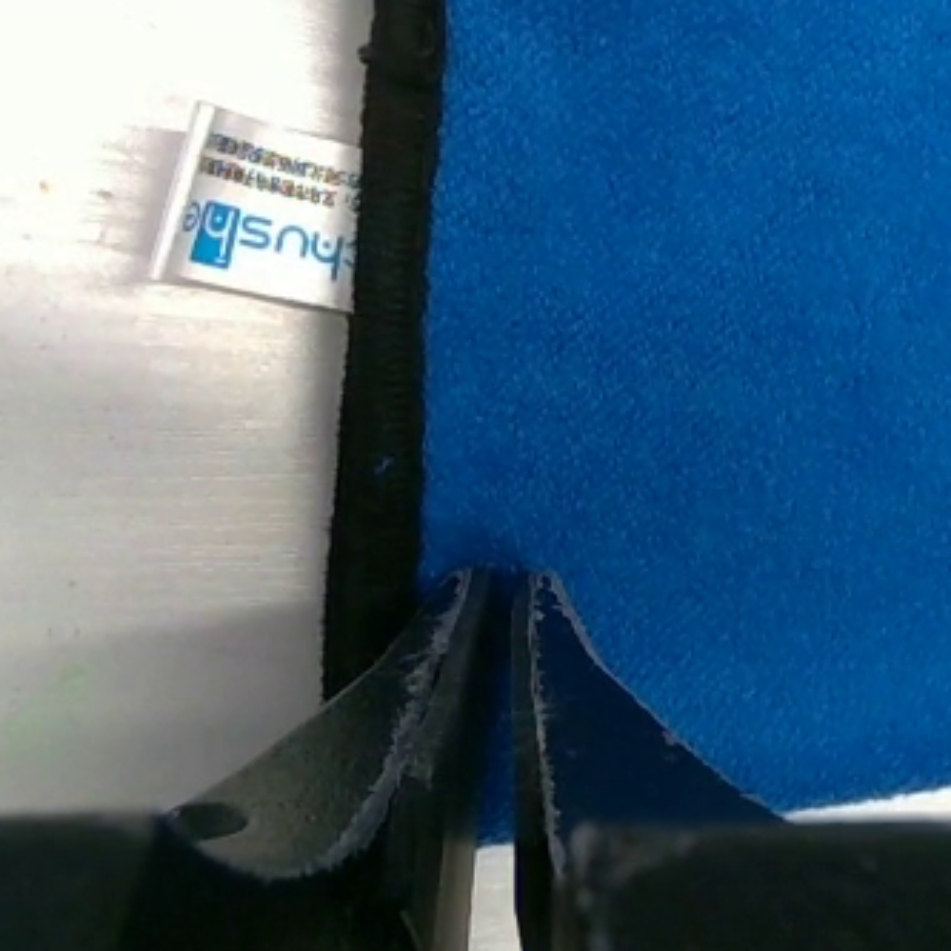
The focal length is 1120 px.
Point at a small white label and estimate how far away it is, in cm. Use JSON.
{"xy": [264, 201], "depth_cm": 13.8}
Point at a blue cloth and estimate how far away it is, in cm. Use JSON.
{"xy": [949, 358], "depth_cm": 18.1}
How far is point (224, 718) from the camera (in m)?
0.141
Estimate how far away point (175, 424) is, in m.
0.136
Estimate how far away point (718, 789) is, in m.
0.081
